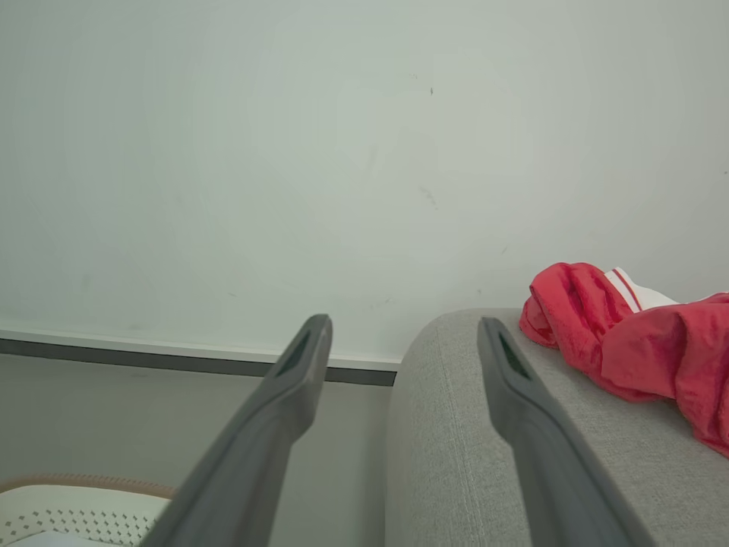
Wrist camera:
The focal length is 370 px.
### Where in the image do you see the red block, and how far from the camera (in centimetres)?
I can't tell, because I don't see any red block.

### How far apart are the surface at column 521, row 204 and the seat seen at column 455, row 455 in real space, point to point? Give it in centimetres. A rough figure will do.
50 centimeters or so.

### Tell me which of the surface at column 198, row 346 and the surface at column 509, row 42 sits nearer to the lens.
Looks like the surface at column 509, row 42.

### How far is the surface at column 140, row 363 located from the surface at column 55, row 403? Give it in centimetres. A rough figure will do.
roughly 16 centimeters

